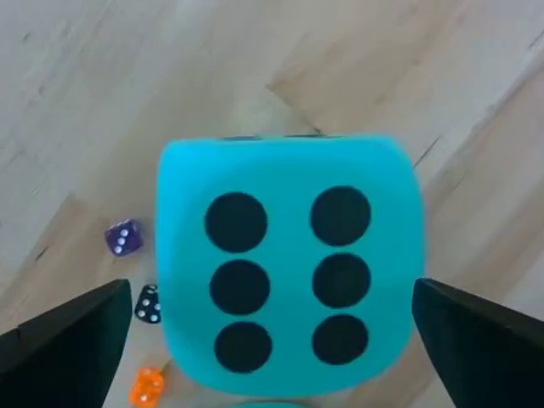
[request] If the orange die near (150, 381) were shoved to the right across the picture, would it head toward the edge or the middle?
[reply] The middle.
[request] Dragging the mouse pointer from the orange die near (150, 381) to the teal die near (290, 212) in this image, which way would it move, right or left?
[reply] Right.
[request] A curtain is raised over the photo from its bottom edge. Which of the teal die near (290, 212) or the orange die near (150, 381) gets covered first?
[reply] The orange die.
